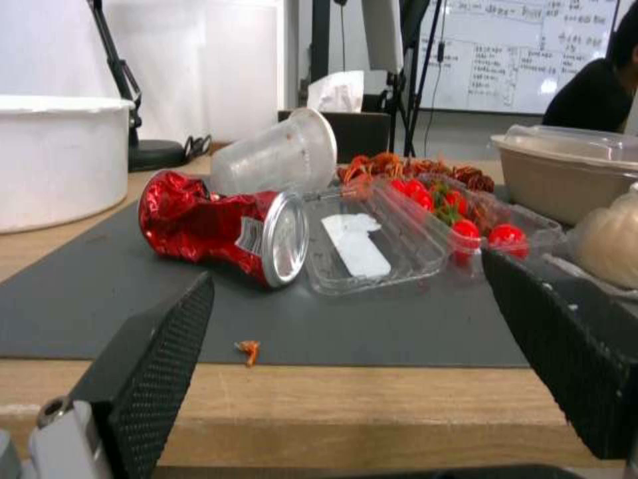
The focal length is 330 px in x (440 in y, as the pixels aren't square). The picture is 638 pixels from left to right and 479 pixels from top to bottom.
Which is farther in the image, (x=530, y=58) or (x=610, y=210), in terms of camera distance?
(x=530, y=58)

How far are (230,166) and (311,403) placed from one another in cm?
23.7

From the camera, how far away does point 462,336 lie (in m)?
0.196

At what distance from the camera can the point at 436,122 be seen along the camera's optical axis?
257.3 cm

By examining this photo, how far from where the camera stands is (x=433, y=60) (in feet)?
7.601

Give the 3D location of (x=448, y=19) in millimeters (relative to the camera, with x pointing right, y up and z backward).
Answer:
(927, 1172, -2241)

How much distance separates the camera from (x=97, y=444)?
66 mm

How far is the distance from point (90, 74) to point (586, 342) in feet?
2.926

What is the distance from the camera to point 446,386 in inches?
6.38

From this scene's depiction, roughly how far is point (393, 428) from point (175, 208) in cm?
20.6

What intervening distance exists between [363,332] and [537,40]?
2.848 metres

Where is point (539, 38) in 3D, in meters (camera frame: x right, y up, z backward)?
(1.609, 1.098, -2.286)

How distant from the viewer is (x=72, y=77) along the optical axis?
2.313ft

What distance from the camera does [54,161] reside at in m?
0.313

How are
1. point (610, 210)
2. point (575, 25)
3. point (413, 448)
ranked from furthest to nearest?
point (575, 25)
point (610, 210)
point (413, 448)

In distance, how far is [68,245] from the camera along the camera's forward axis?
0.959ft

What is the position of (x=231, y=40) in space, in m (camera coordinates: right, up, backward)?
(-0.171, 0.308, -0.653)

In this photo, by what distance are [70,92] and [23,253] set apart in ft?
1.898

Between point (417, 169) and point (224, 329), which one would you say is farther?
point (417, 169)

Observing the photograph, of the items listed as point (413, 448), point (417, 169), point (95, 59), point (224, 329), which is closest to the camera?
point (413, 448)

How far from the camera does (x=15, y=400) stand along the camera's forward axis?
15.0 cm

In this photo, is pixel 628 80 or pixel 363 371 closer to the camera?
pixel 363 371

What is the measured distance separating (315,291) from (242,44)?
555 mm
